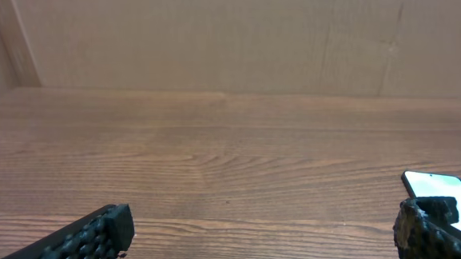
Along the tool axis, the phone sits beyond the tool tip by 8.1 inches.
To bring the tool in line with the phone, nudge it right.
